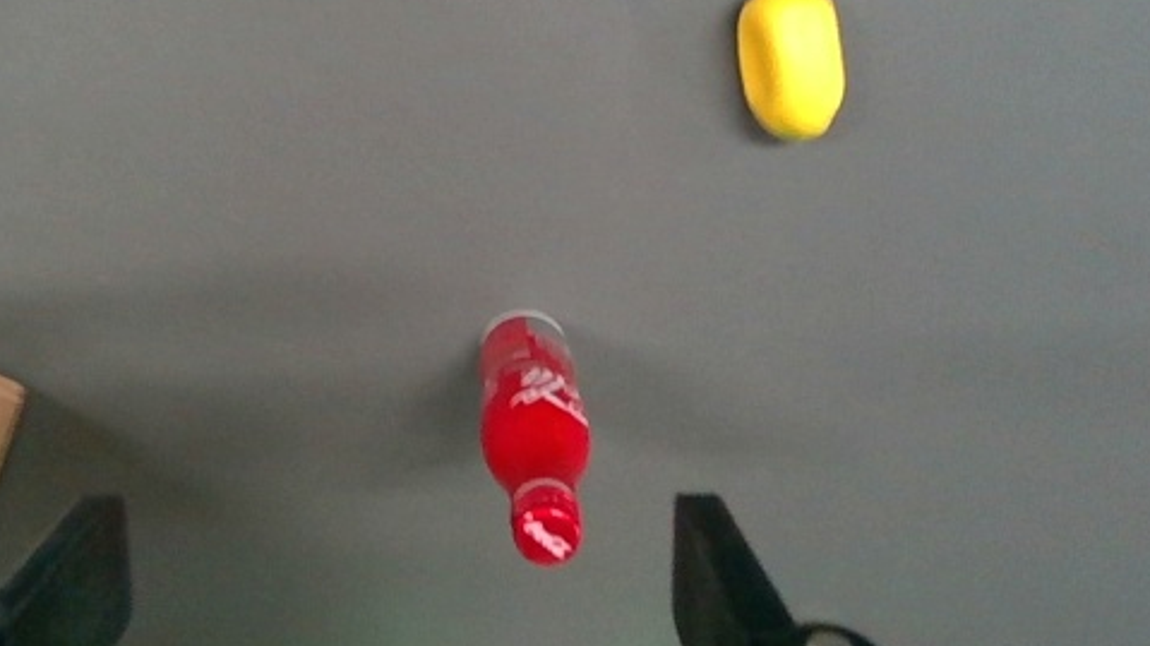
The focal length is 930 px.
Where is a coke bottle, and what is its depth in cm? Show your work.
Location: (536, 435)
Endpoints: (481, 439), (589, 439)
Size in pixels = 589 - 481 = 108 px
Physical size ~ 4.9 cm
Distance from the camera = focal length * physical size / size in pixels = 930 * 4.9 / 108 = 42.2 cm
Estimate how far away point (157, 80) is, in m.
0.506
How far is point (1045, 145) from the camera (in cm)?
51.8
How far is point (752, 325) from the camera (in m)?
0.540
